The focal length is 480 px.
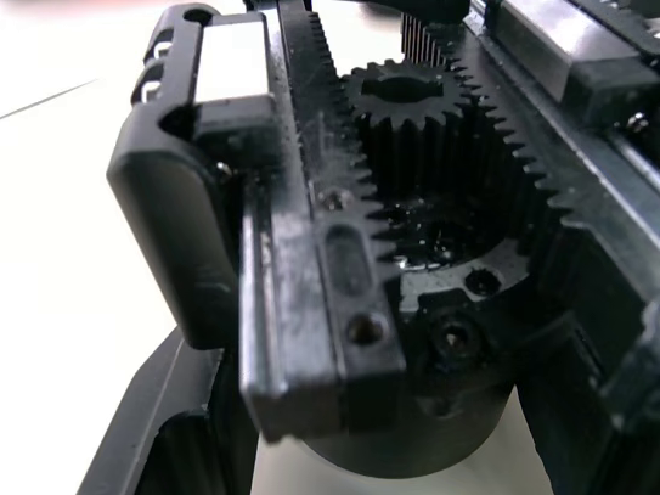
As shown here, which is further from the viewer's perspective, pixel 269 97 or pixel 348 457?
pixel 348 457

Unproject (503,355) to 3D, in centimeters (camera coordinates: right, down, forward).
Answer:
(2.0, 1.3, 5.4)

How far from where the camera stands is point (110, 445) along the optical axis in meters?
0.056

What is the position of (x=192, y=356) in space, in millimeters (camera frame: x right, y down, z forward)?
(-19, 15, 65)

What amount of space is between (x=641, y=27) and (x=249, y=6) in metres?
0.055

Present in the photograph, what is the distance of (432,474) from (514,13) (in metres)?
0.073

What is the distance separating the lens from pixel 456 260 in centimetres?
6.2

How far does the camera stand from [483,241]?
61 mm

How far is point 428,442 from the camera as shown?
73 mm

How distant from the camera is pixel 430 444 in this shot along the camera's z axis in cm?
7.3

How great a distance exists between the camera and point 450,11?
7.0cm

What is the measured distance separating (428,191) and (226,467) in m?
0.046

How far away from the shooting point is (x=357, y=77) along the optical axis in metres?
0.066

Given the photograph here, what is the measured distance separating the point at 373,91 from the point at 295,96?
0.045 ft

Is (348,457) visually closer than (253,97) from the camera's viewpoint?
No

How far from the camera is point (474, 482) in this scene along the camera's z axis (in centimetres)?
8.1

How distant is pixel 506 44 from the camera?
0.206 feet

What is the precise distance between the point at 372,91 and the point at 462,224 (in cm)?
2.3

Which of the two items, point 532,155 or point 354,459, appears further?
point 354,459

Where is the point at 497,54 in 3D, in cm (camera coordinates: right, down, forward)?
(2.3, -2.6, 6.3)

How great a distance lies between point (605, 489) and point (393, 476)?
32mm
